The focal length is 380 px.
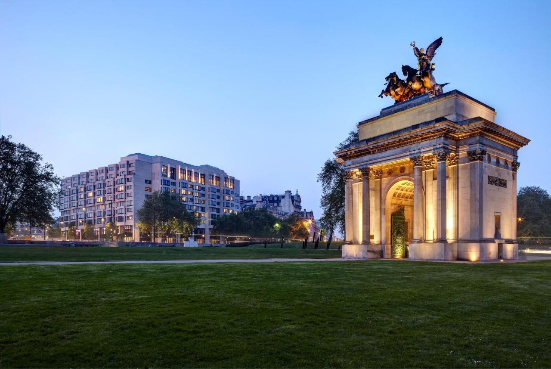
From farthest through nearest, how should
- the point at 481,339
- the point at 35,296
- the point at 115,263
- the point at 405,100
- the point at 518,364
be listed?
the point at 405,100 → the point at 115,263 → the point at 35,296 → the point at 481,339 → the point at 518,364

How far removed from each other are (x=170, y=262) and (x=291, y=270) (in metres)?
11.7

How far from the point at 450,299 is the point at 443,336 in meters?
4.16

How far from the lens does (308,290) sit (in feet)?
45.3

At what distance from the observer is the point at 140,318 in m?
9.81

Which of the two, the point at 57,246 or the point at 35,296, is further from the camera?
the point at 57,246

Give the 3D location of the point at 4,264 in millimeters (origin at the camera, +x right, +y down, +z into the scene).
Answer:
(-15317, 4526, 21672)

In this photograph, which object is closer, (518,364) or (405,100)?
(518,364)

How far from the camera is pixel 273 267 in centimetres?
2148

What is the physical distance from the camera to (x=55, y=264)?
22.1 meters

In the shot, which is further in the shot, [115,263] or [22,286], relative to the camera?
[115,263]

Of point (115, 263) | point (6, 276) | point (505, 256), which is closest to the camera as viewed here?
point (6, 276)

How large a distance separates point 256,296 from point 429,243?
24.6 m

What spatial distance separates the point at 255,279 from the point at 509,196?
30.0m

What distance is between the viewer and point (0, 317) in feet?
31.8

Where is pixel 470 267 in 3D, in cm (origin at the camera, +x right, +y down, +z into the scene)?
(1199, 509, 2359)

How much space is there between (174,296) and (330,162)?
48648 mm

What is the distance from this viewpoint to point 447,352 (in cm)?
805

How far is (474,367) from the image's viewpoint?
7.34 m

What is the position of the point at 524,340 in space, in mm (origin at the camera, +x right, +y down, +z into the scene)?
(5744, 3598, 8828)

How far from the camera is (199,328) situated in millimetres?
9297

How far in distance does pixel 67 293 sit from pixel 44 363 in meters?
5.24

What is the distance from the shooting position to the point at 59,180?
5706 centimetres
